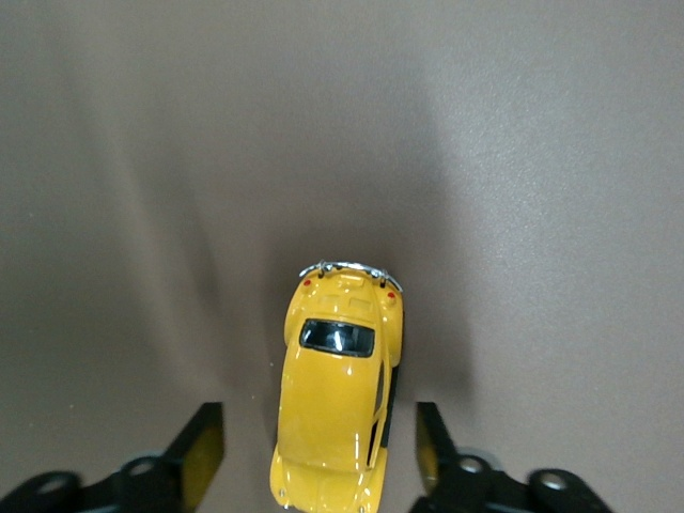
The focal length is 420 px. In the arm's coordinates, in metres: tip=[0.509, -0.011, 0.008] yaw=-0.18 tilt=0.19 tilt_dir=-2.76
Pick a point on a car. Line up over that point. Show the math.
Car: pixel (337, 385)
Spot straight below the gripper: (319, 417)
Error right in the picture ≈ 0.011 m
Error up in the picture ≈ 0.023 m
Picture right, in the arm's axes = (cos(yaw), sin(yaw)) = (cos(-0.18), sin(-0.18)) = (0.984, -0.179)
Picture up, in the arm's axes = (-sin(yaw), cos(yaw)) = (0.179, 0.984)
Move = error right × picture right + error up × picture up = 0.011 × (0.984, -0.179) + 0.023 × (0.179, 0.984) = (0.015, 0.021) m
Goal = tip + move = (0.509, -0.011) + (0.015, 0.021) = (0.524, 0.010) m
Length of the move = √(0.015² + 0.021²) = 0.026 m
Lined up before the move (within 0.02 m)? 0.026 ≥ 0.02, so no
